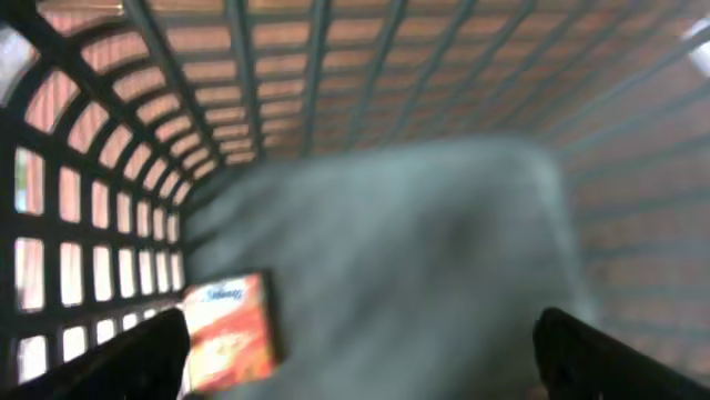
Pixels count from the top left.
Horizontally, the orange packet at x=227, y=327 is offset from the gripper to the left.
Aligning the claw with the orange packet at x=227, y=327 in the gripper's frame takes 3.6 inches left and 4.7 inches down.
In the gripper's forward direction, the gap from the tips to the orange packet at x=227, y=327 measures 4.6 inches.
